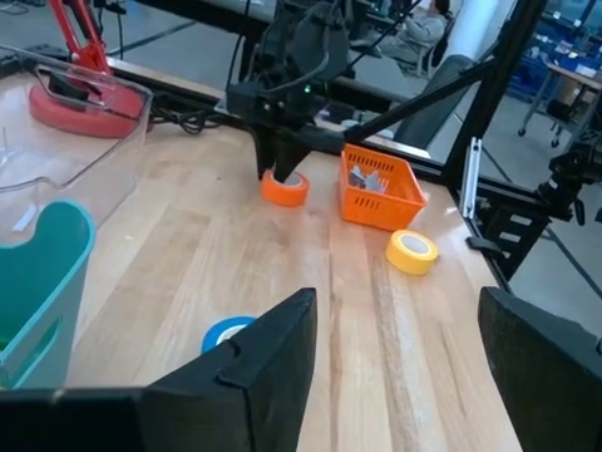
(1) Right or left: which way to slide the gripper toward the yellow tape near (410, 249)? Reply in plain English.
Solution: Right, that's it.
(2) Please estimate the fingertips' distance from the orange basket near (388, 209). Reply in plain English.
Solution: Around 42.6 cm to the orange basket near (388, 209).
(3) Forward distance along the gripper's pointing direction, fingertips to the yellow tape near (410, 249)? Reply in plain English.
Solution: 35.5 cm ahead.
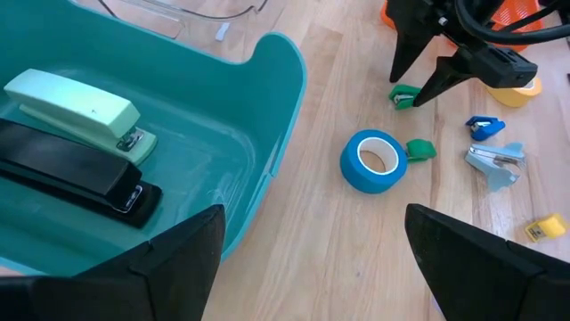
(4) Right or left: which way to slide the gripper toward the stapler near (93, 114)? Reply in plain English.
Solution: Left, that's it.
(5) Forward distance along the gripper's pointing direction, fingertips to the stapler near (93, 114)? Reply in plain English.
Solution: 11.6 cm ahead.
